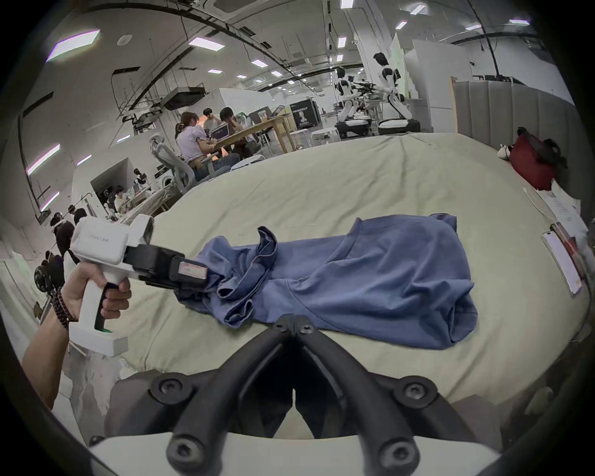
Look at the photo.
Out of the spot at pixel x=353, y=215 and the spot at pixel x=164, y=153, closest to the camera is the spot at pixel x=353, y=215.
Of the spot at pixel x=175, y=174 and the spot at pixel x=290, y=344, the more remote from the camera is the spot at pixel x=175, y=174.
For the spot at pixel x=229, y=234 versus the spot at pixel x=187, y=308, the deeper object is the spot at pixel x=229, y=234.
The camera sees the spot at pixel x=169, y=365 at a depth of 7 inches.
